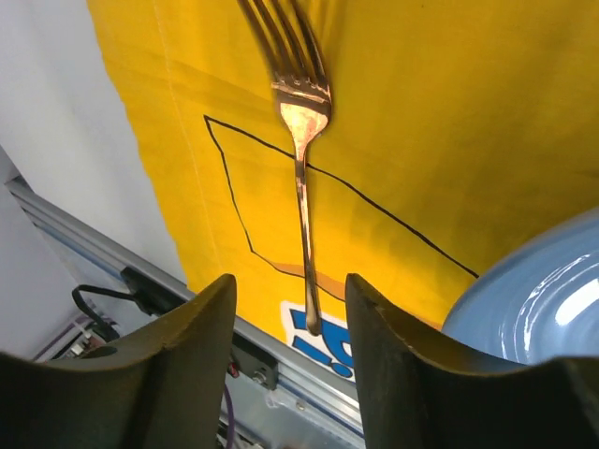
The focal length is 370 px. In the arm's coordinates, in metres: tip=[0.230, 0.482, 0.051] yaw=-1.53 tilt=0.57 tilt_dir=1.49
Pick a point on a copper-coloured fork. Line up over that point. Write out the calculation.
Copper-coloured fork: at (300, 187)
Spot straight below the gripper: (327, 230)
Error right in the picture ≈ -0.013 m
Error up in the picture ≈ 0.022 m
Picture right, in the arm's axes = (cos(yaw), sin(yaw)) = (cos(-1.53), sin(-1.53)) = (0.041, -0.999)
Picture up, in the arm's axes = (-sin(yaw), cos(yaw)) = (0.999, 0.041)
Move = error right × picture right + error up × picture up = -0.013 × (0.041, -0.999) + 0.022 × (0.999, 0.041) = (0.021, 0.014) m
Target = tip + move = (0.230, 0.482) + (0.021, 0.014) = (0.251, 0.496) m
Distance to move = √(0.021² + 0.014²) = 0.025 m
Lined up before moving (within 0.02 m)? 0.025 ≥ 0.02, so no
